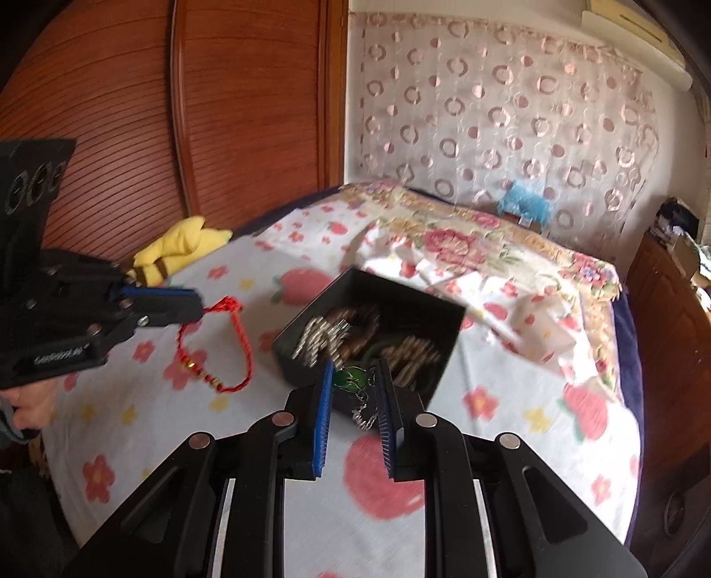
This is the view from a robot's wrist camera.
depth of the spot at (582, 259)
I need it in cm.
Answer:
91.8 centimeters
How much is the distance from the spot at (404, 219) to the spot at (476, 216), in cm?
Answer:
36.9 centimeters
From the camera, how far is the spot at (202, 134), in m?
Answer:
0.670 meters
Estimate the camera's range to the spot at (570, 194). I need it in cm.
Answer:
130.3 centimeters
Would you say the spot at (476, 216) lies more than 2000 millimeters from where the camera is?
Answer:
no
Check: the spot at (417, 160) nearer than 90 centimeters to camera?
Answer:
no
